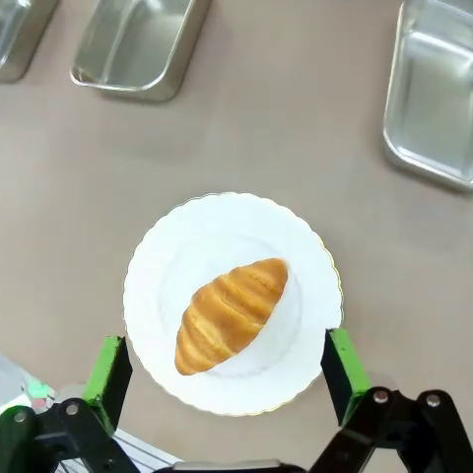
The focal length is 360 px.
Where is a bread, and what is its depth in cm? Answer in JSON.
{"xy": [230, 309], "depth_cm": 30.7}
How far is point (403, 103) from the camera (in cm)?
30.3
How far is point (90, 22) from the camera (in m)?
0.348
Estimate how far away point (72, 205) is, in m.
0.410
